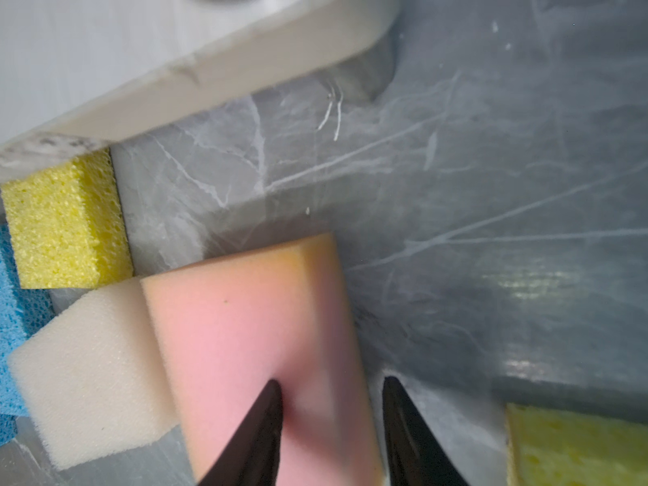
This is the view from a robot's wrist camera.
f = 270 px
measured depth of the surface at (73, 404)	0.149 meters
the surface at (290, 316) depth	0.085 meters
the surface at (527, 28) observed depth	0.074 meters
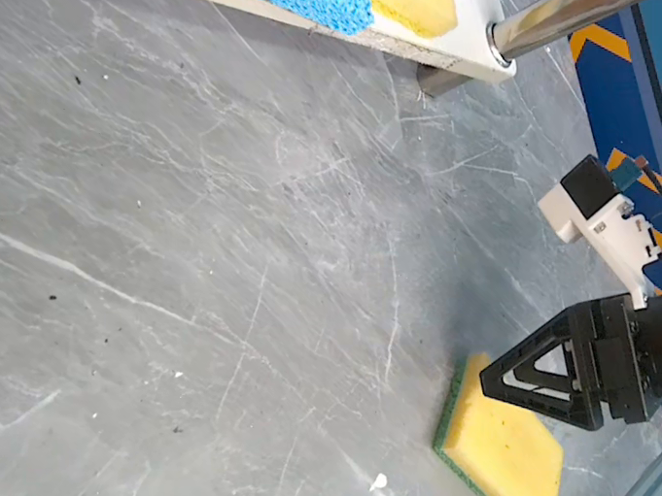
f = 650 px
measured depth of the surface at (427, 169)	0.464 meters
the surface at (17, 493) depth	0.251 meters
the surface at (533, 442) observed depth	0.432 meters
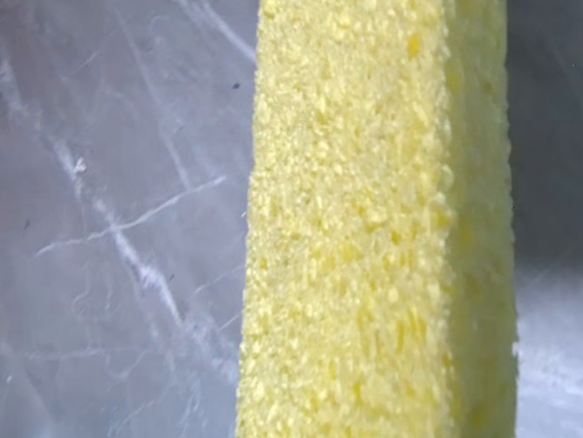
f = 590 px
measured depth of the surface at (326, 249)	0.127 meters
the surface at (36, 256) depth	0.329 meters
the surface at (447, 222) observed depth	0.094 meters
